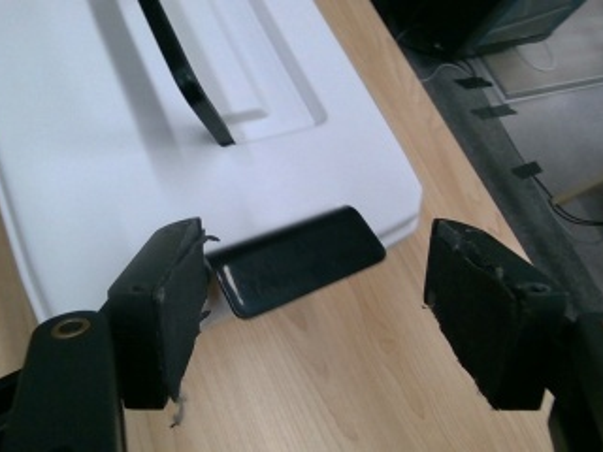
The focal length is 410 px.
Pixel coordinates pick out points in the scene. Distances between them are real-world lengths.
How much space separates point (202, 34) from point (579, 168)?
1723mm

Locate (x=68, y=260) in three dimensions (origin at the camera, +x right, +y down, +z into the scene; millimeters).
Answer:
(-79, 12, 135)

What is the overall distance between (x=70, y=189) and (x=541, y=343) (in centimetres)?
15.2

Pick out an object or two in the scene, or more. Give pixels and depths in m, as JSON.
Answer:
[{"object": "white lidded box", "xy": [119, 161], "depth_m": 0.159}]

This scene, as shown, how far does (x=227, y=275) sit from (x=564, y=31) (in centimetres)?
230.4

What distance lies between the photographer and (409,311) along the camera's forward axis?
343 millimetres

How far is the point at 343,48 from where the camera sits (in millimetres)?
445

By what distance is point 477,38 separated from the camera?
139.7cm

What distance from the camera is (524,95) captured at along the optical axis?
63.29 inches

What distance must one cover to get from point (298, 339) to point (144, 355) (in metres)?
0.244

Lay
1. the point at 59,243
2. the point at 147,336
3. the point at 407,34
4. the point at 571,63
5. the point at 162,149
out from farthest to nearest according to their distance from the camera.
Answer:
the point at 571,63 > the point at 407,34 > the point at 162,149 > the point at 59,243 > the point at 147,336

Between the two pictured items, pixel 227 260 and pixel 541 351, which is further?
pixel 227 260

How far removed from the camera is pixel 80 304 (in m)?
0.128

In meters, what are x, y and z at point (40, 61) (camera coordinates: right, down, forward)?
(-0.108, -0.068, 0.164)

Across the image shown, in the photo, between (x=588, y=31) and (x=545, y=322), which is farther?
(x=588, y=31)

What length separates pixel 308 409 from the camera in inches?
11.26

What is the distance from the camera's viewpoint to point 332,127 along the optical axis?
0.203m

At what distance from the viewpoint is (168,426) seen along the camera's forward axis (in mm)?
253
